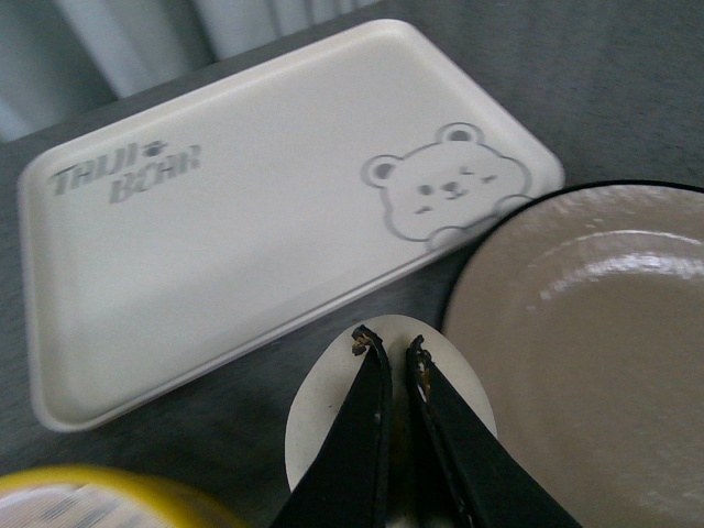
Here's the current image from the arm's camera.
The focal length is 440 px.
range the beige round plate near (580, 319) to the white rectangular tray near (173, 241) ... 282 millimeters.
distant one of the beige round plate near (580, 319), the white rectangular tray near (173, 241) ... The white rectangular tray.
